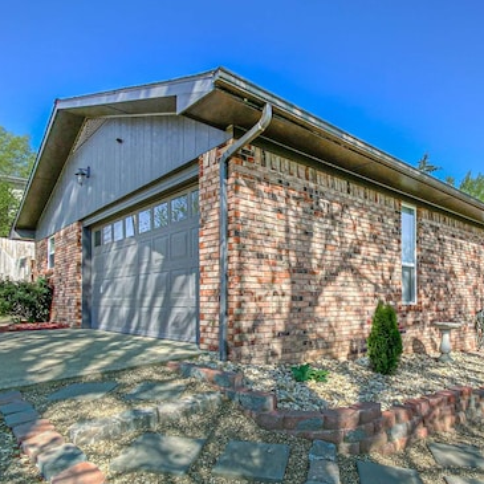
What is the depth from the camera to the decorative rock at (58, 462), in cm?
221.9
